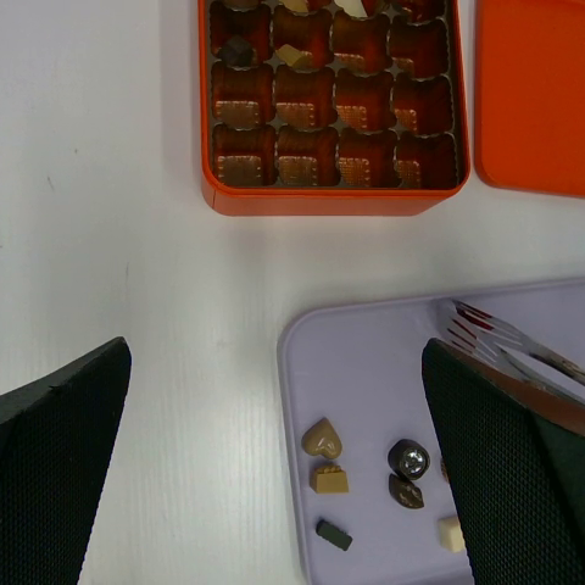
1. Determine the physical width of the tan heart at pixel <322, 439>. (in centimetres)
The tan heart at pixel <322, 439>: about 2.8 cm.
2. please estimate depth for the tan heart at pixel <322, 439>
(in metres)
Close to 0.344 m.
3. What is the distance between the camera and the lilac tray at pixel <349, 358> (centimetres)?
Maybe 36.1 cm.
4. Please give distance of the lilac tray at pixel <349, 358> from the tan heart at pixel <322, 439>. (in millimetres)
Estimated: 62 mm.
